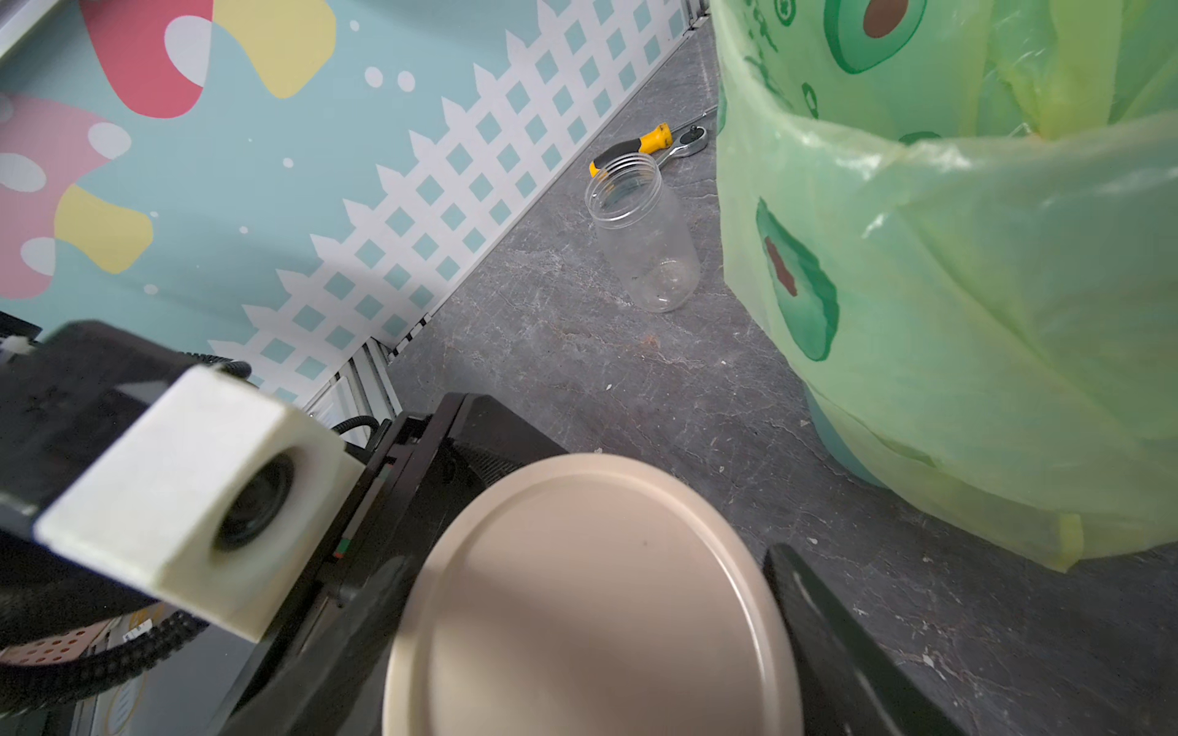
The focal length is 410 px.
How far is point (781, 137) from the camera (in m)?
0.091
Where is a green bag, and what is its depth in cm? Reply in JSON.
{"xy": [954, 277], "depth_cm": 8.4}
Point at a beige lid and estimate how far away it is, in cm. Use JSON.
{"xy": [591, 611], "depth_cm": 7.8}
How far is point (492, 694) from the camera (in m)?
0.073
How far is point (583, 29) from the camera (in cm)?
61.2
